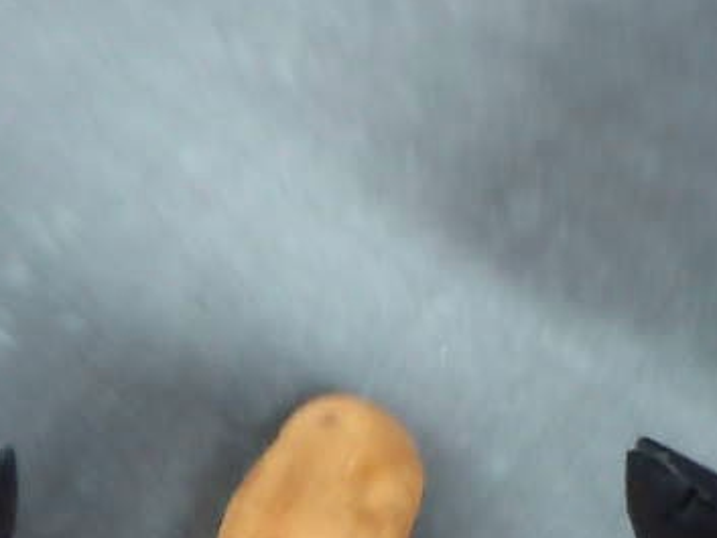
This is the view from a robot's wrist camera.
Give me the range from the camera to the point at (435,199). about 0.404 meters
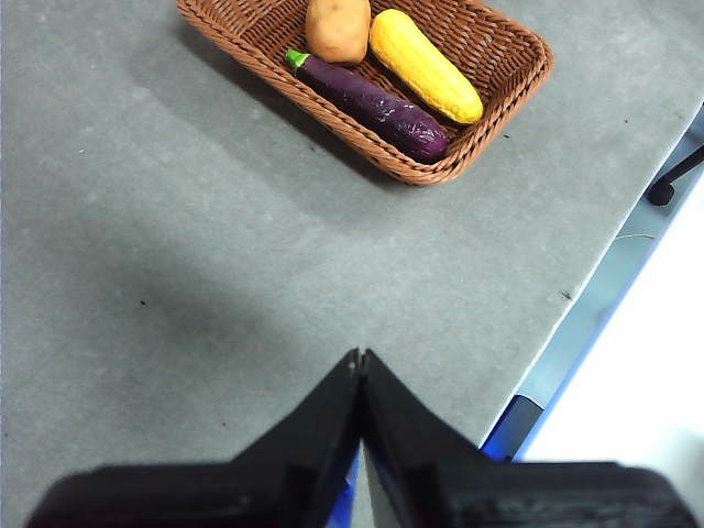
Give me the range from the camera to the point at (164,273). about 0.385 meters
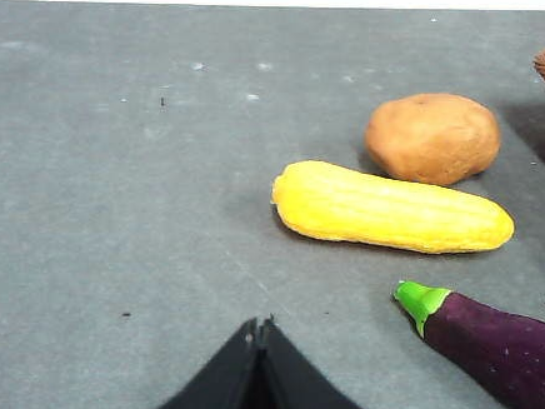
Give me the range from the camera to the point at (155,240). about 0.324 meters
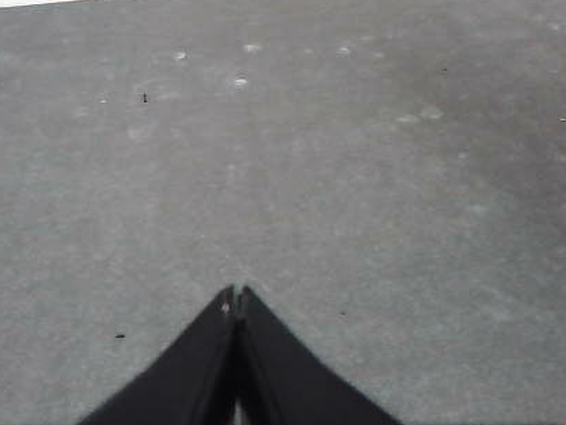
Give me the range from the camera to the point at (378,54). about 0.522 meters
